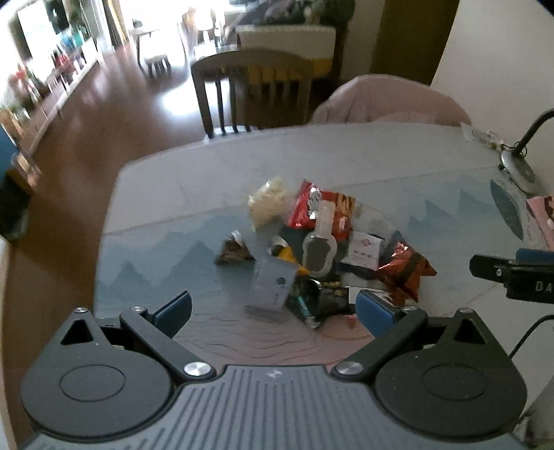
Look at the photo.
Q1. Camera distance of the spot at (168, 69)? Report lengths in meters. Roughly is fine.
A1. Around 2.27 m.

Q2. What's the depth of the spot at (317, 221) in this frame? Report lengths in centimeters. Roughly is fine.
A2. It's 40 cm away.

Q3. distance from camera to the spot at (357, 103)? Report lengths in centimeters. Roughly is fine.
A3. The camera is 72 cm from the spot at (357, 103).

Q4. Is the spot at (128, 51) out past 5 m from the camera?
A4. No.

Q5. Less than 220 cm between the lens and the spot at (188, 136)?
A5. Yes.

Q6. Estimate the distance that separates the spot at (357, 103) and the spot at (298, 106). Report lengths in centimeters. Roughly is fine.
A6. 26 cm or so.

